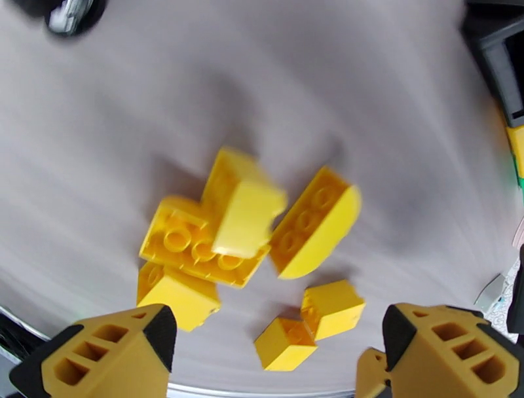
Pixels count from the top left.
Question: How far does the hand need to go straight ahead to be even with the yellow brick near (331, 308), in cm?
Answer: 6.8 cm

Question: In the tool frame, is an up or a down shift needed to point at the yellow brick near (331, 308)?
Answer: down

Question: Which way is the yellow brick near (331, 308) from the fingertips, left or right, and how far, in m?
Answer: right 0.043 m

